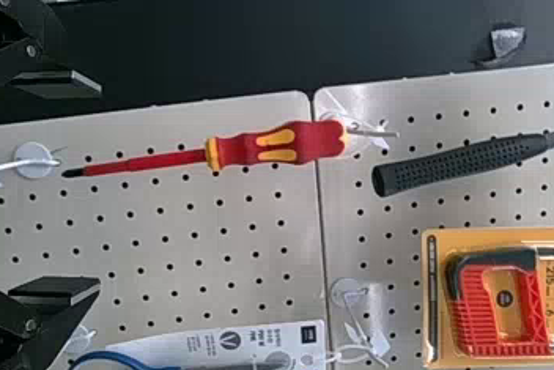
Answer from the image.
> How wide do my fingers need to spread to hold the black rubbery grip? No need to be exact. Spell it out.
Two centimetres.
> Figure out the length of the black rubbery grip. No need to be exact. Spell it out.
Fourteen centimetres.
> At what distance from the camera does the metal hook appear? No need to be exact. Spell it out.
Twenty-four centimetres.
